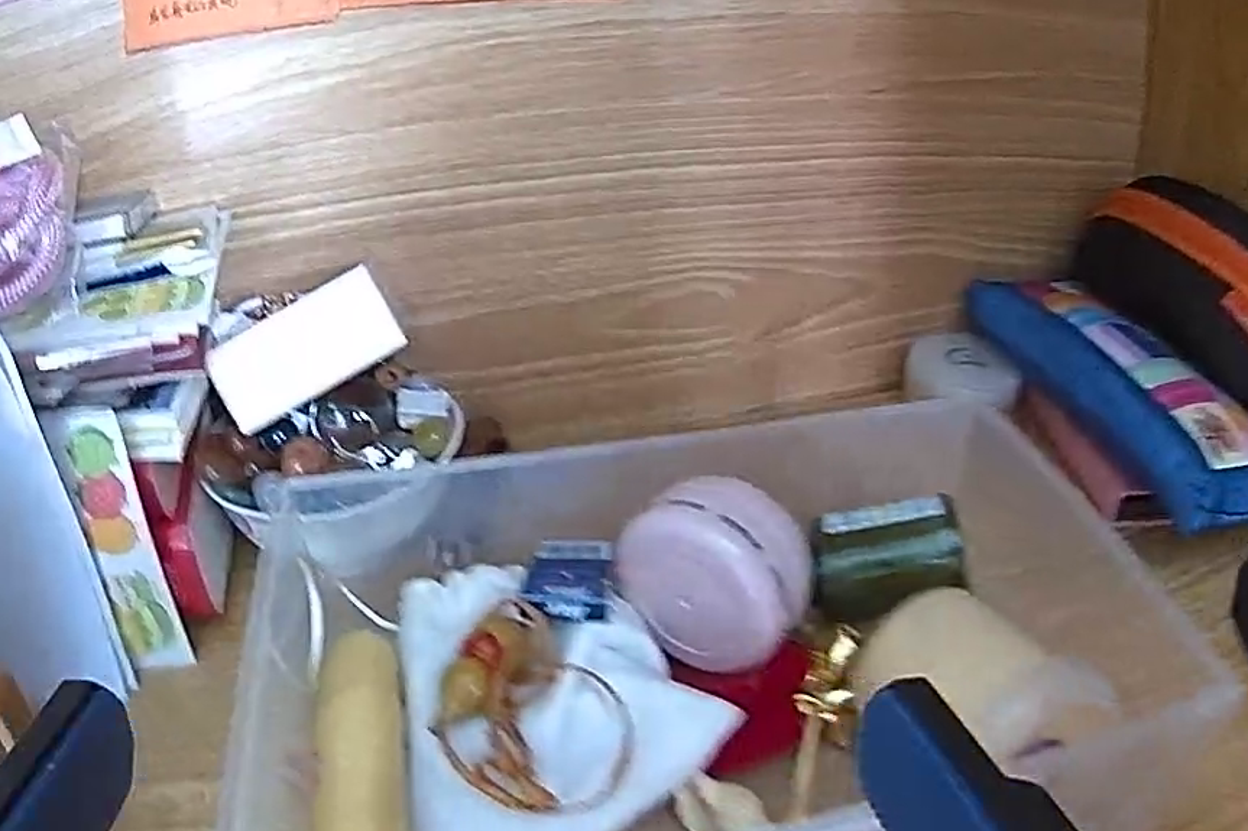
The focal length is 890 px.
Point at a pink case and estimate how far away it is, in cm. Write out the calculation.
Pixel: (710, 562)
Endpoints: (658, 500), (779, 643)
Apparent span = √((779 - 658)² + (643 - 500)²) = 187 px
True span ≈ 5.8 cm
Distance from the camera = focal length × true span / apparent span = 890 × 5.8 / 187 = 27.6 cm
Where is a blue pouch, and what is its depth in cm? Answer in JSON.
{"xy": [1185, 438], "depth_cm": 29.1}
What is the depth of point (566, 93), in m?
0.358
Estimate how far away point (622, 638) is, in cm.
25.7
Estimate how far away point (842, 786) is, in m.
0.251
